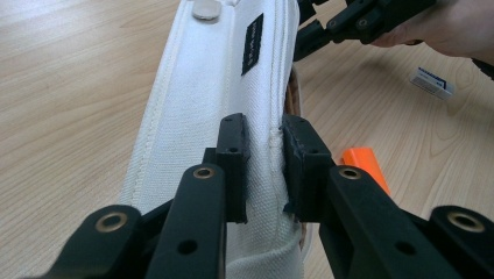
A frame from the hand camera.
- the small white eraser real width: 0.021 m.
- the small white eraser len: 0.045 m.
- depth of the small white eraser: 0.272 m.
